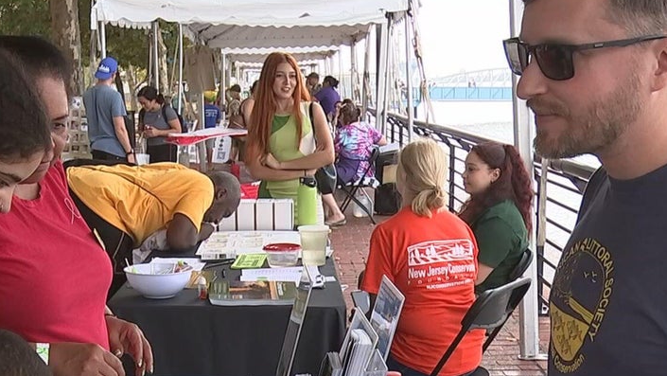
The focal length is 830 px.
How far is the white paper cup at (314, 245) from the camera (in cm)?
375.8
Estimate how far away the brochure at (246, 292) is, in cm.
341.2
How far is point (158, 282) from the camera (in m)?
3.40
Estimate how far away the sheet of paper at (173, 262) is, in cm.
380.9
